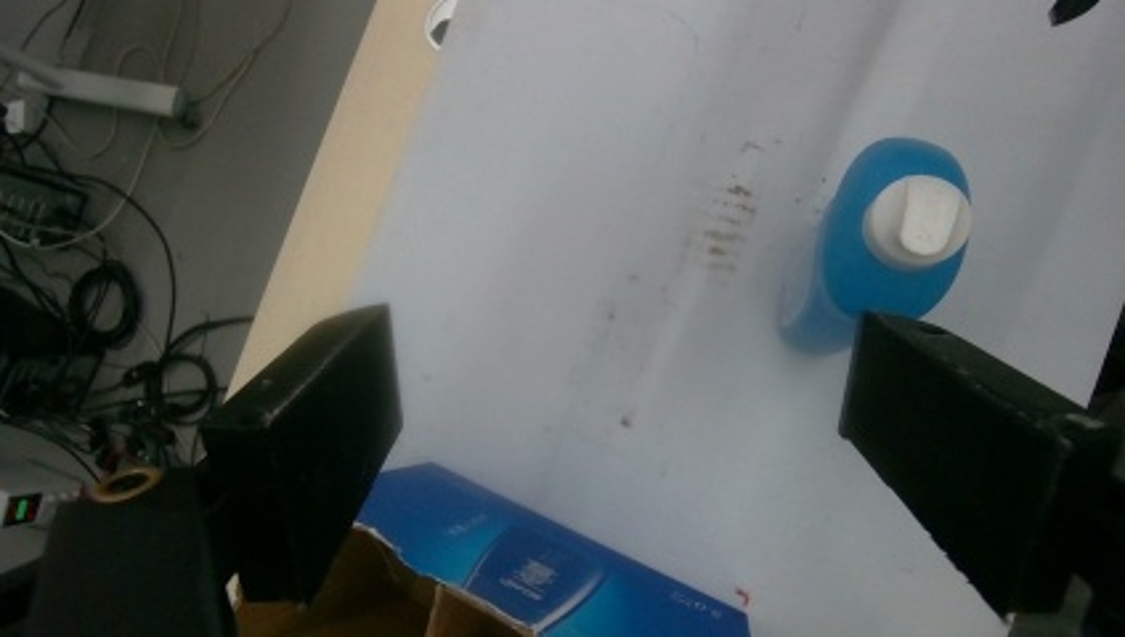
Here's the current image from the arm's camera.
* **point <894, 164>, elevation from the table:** 6.6 inches
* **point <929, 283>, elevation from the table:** 6.5 inches
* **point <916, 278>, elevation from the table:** 6.6 inches
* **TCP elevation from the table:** 11.8 inches
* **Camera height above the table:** 16.2 inches
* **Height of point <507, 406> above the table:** 0.0 inches
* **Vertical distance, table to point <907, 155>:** 6.5 inches
